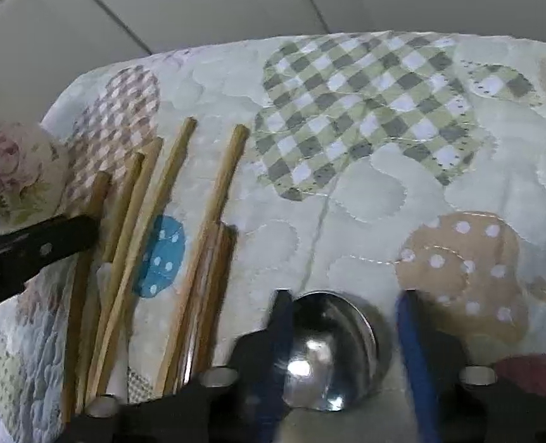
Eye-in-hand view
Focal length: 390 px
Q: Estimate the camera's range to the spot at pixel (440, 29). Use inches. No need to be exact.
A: Around 18 inches.
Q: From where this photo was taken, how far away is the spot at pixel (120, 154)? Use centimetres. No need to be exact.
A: I'd estimate 24 centimetres.
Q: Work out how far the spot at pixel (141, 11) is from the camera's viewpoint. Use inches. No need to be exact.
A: Its depth is about 26 inches.
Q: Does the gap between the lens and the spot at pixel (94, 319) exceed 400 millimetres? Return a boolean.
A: false
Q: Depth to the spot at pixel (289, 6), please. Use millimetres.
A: The camera is 540 millimetres from the spot at pixel (289, 6).
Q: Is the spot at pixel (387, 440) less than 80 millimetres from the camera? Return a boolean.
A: false
